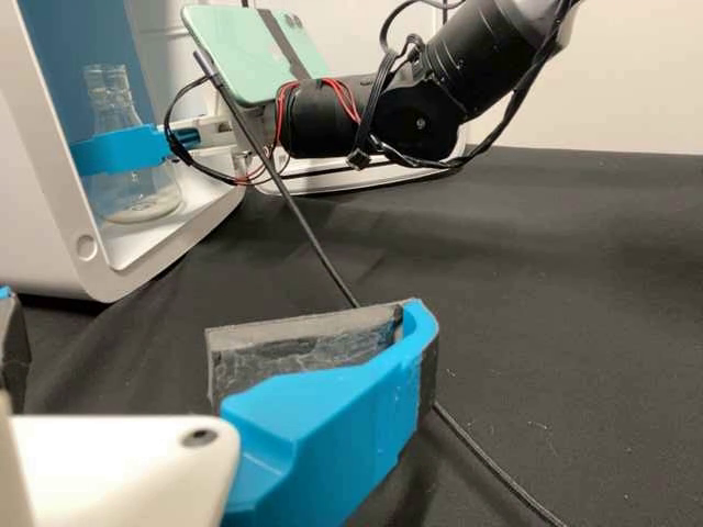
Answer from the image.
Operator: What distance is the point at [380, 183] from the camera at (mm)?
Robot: 565 millimeters
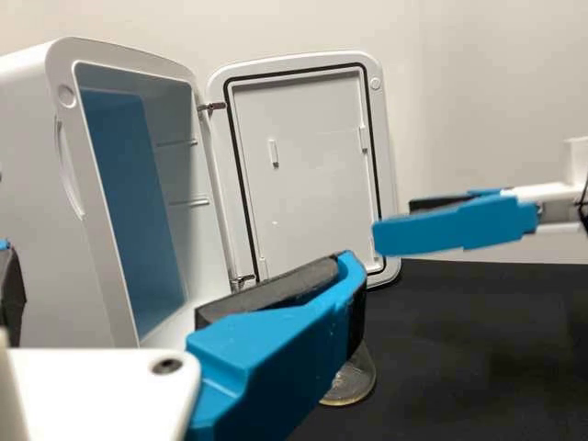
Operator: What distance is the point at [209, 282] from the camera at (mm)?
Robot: 599 millimeters
